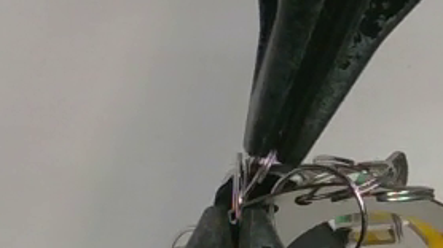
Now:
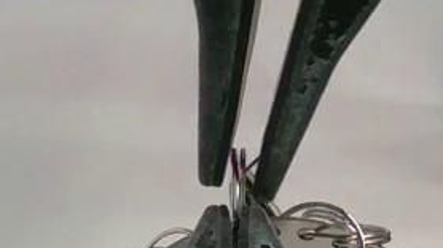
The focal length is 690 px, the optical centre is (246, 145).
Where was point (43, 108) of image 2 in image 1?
out of view
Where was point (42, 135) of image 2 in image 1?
out of view
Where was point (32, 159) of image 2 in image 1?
out of view
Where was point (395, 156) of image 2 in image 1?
out of view
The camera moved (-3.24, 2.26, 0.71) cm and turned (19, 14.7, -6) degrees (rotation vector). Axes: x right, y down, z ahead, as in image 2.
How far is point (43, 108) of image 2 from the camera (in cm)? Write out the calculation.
Same point in image 1: out of view, so can't triangulate
Depth: about 59.2 cm
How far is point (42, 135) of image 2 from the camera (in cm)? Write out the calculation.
Same point in image 1: out of view, so can't triangulate
Depth: about 56.3 cm
